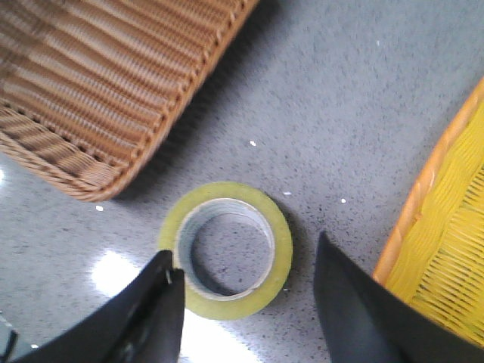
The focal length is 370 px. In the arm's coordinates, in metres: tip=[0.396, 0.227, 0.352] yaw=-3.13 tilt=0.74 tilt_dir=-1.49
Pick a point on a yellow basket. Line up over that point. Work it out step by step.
Yellow basket: pixel (431, 264)
Spot straight below the gripper: (264, 301)
Offset right in the picture ≈ 0.142 m
Offset up in the picture ≈ 0.029 m
Picture right, in the arm's axes = (cos(yaw), sin(yaw)) = (cos(-3.13), sin(-3.13)) = (-1.000, -0.012)
Picture up, in the arm's axes = (-sin(yaw), cos(yaw)) = (0.012, -1.000)
Move = offset right × picture right + offset up × picture up = 0.142 × (-1.000, -0.012) + 0.029 × (0.012, -1.000) = (-0.142, -0.031) m
Goal = tip + move = (0.396, 0.227) + (-0.142, -0.031) = (0.254, 0.196) m
Distance to move = √((-0.142)² + (-0.031)²) = 0.145 m
Lined up before the move (within 0.02 m)? 0.145 ≥ 0.02, so no
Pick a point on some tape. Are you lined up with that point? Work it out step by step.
Tape: pixel (214, 200)
Spot straight below the gripper: (264, 301)
Offset right in the picture ≈ -0.038 m
Offset up in the picture ≈ 0.082 m
Picture right, in the arm's axes = (cos(yaw), sin(yaw)) = (cos(-3.13), sin(-3.13)) = (-1.000, -0.012)
Picture up, in the arm's axes = (-sin(yaw), cos(yaw)) = (0.012, -1.000)
Move = offset right × picture right + offset up × picture up = -0.038 × (-1.000, -0.012) + 0.082 × (0.012, -1.000) = (0.039, -0.082) m
Goal = tip + move = (0.396, 0.227) + (0.039, -0.082) = (0.435, 0.145) m
Distance to move = √(0.039² + (-0.082)²) = 0.091 m
Lined up (within 0.02 m)? 0.091 ≥ 0.02, so no
